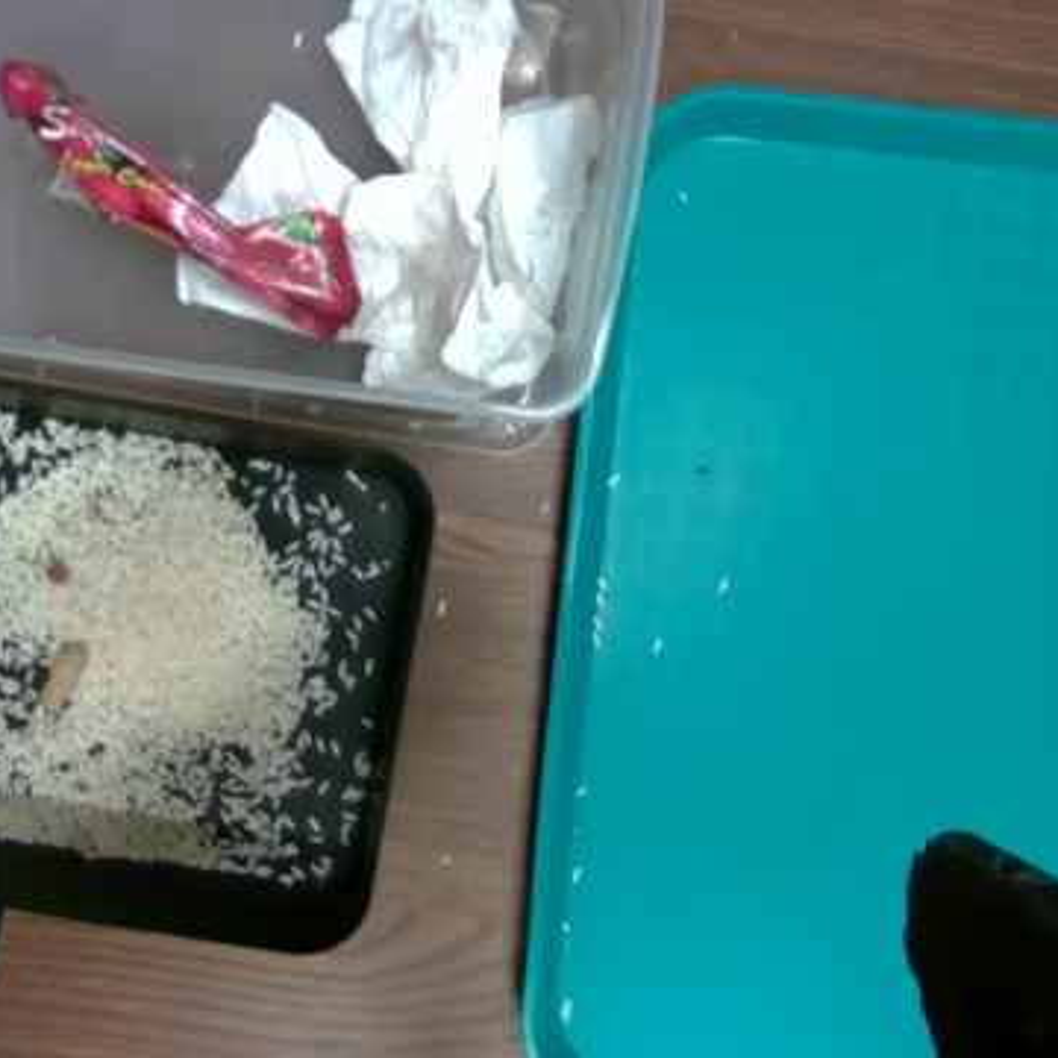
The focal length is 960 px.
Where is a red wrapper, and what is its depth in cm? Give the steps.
Position in the image: (283, 260)
Endpoints: (1, 89), (360, 297)
Span in pixels = sqrt((360 - 1)**2 + (297 - 89)**2) = 415 px
True span ~ 13.4 cm
Depth = focal length * true span / span in pixels = 960 * 13.4 / 415 = 31.0 cm
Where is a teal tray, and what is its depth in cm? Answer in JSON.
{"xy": [968, 415], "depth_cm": 38.5}
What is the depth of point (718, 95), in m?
0.367
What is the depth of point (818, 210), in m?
0.382
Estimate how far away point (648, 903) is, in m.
0.386
